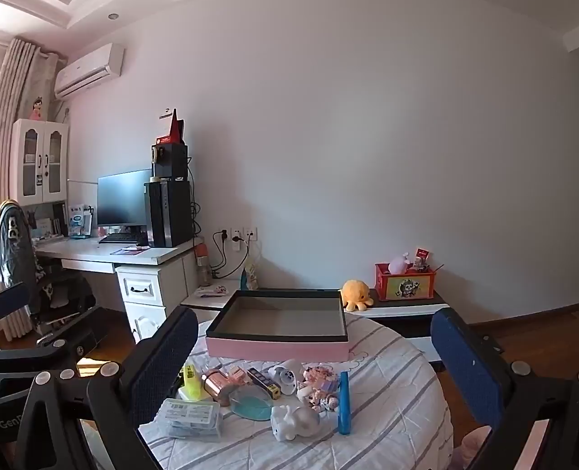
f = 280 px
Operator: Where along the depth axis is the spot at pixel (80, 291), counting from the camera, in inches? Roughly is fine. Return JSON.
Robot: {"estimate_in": 59}
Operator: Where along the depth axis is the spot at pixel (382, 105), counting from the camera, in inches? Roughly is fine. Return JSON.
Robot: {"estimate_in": 60}
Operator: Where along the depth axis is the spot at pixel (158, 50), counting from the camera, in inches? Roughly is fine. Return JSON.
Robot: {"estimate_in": 64}
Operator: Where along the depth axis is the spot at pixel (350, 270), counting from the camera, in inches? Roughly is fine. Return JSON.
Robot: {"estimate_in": 66}
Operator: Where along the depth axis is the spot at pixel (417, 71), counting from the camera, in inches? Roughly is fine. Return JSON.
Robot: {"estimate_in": 57}
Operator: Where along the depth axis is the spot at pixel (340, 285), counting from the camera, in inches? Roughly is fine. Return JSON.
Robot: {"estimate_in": 67}
